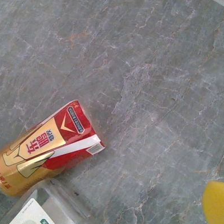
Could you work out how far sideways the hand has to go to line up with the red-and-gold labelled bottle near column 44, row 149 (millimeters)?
Probably 56 millimeters left.
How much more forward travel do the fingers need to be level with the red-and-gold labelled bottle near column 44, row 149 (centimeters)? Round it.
15 centimeters more.
